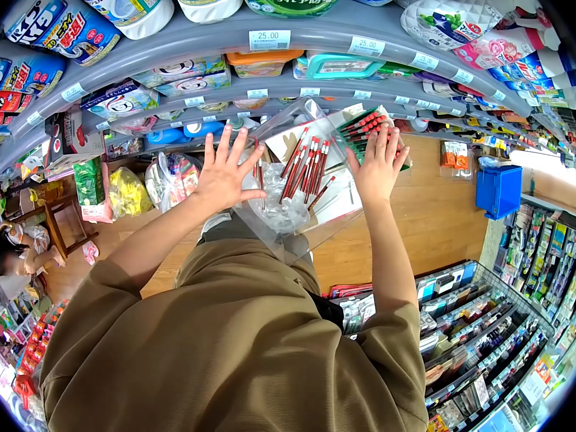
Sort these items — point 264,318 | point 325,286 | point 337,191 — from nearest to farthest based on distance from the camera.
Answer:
1. point 264,318
2. point 337,191
3. point 325,286

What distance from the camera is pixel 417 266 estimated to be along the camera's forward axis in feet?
5.459

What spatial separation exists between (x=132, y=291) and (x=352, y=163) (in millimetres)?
488

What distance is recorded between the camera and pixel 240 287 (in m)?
0.289

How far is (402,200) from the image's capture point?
1.524 meters

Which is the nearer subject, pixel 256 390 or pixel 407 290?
pixel 256 390

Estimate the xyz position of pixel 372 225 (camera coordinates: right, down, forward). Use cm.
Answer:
(16.9, 1.9, 42.1)

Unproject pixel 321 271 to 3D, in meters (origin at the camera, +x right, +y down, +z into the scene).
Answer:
(0.249, 0.406, 1.582)

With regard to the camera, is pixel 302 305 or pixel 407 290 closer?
pixel 302 305

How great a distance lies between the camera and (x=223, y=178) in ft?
1.342

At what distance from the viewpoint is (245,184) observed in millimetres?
531

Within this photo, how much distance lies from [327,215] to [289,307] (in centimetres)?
40.1

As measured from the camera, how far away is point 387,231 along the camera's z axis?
40.1cm

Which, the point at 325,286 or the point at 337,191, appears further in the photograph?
the point at 325,286

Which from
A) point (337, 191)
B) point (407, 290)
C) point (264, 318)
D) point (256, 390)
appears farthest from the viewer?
point (337, 191)

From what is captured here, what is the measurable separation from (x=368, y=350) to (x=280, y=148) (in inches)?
20.03

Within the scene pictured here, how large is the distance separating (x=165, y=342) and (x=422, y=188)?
5.830 ft

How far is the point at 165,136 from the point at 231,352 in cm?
91.5

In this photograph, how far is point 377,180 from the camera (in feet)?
1.375

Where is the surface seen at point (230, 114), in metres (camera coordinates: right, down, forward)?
(-0.207, -0.366, 0.722)

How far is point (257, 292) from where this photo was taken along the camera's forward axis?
290mm

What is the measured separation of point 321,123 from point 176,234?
1.512 feet

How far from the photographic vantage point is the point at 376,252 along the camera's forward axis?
1.339 feet
